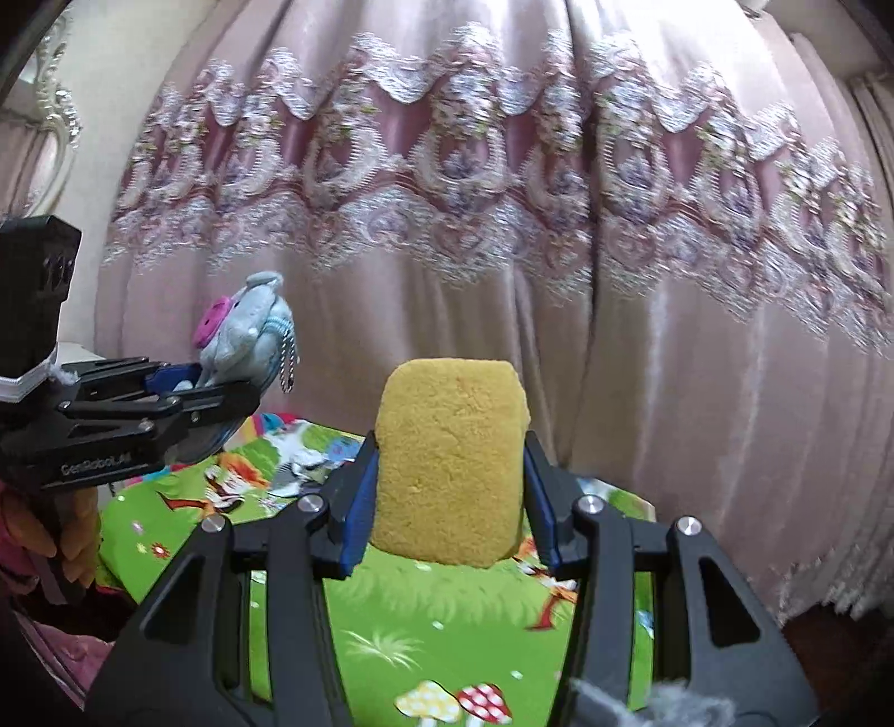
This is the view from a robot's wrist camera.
Quick check: width of the yellow sponge at pixel x=450, y=458, in mm? Reply in plain English.
=> About 43 millimeters across.
depth from camera for the yellow sponge at pixel x=450, y=458
(in mm) Reply in plain English.
=> Looks like 96 millimeters.
Please tell me whether the green cartoon-print cloth at pixel x=447, y=626 or the plush toy at pixel x=240, y=335 is farther from the camera. Reply in plain English.
=> Farther: the green cartoon-print cloth
